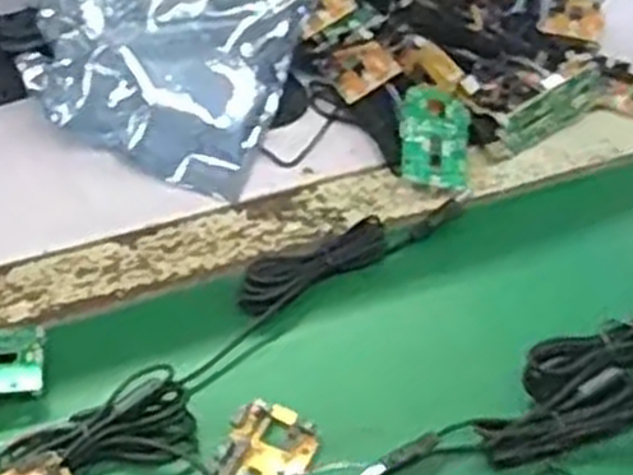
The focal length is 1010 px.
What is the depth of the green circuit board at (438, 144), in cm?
67.5
